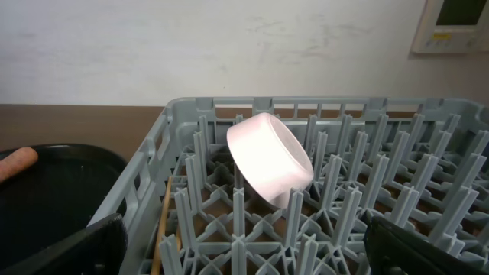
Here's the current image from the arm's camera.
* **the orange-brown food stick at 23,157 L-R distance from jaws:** Left by 0.344 m
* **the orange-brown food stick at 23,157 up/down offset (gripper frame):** Down by 0.118 m
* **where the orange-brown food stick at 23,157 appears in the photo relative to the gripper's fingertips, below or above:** Above
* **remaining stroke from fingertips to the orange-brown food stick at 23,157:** 0.261 m
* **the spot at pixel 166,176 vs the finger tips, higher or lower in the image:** Higher
